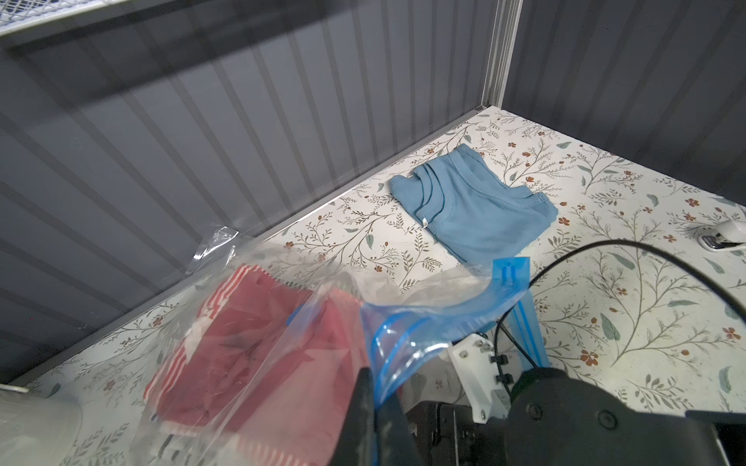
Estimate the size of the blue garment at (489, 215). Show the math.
Physical span ≈ 23.2 cm
Endpoints: (430, 160), (523, 247)
Span in the image = √((523 − 430)² + (247 − 160)²) = 127 px
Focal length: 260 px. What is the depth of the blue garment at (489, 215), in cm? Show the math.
Depth = focal length × physical span ÷ span in the image = 260 × 23.2 ÷ 127 = 47.5 cm
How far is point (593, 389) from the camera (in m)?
0.106
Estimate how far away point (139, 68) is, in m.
0.322
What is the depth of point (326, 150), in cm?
52.2
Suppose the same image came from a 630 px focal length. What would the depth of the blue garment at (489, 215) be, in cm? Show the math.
Depth = focal length × physical span ÷ span in the image = 630 × 23.2 ÷ 127 = 115.1 cm
